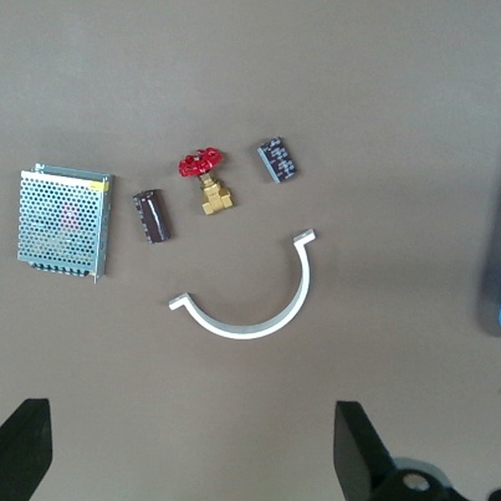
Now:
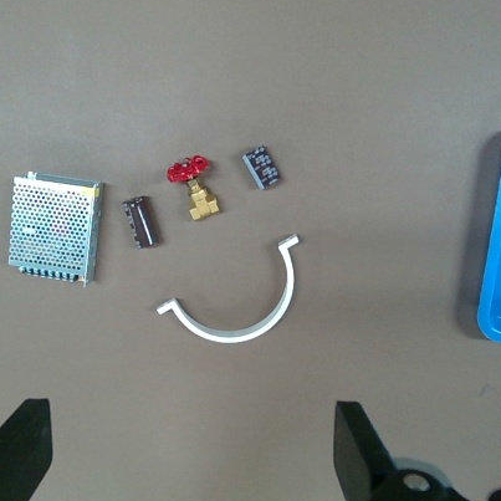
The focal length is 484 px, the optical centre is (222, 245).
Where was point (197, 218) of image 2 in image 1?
[209, 212]
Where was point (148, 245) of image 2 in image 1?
[160, 240]
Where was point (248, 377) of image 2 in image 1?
[261, 372]
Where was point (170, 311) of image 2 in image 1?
[182, 307]
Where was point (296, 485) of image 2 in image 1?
[308, 478]
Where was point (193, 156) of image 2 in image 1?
[206, 147]
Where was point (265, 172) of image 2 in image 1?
[281, 165]
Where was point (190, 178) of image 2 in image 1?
[203, 172]
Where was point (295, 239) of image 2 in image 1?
[311, 235]
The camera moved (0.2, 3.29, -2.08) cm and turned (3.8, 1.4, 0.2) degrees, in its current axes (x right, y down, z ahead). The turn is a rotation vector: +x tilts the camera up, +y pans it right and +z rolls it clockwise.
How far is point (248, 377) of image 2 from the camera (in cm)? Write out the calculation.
Same point in image 1: (261, 372)
Lens distortion: small
Without the rotation = (261, 372) rotated by (-3.8, -1.4, -0.2) degrees = (250, 407)
Disparity in y = 407 − 377 = 30 px
Pixels from centre = 407 − 245 = 162 px
Depth = (focal length × move down − pixels from centre × move ahead) / disparity = (484 × 3.29 − 162 × (-2.08)) / 30 = (1592.36 − (-336.96)) / 30 = 1929.32 / 30 = 64.3 cm
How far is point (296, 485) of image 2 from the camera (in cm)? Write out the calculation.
Same point in image 1: (308, 478)
Lens distortion: small
Without the rotation = (308, 478) rotated by (-3.8, -1.4, -0.2) degrees = (300, 518)
Disparity in y = 518 − 485 = 33 px
Pixels from centre = 518 − 245 = 273 px
Depth = (focal length × move down − pixels from centre × move ahead) / disparity = (484 × 3.29 − 273 × (-2.08)) / 33 = (1592.36 − (-567.84)) / 33 = 2160.2 / 33 = 65.5 cm
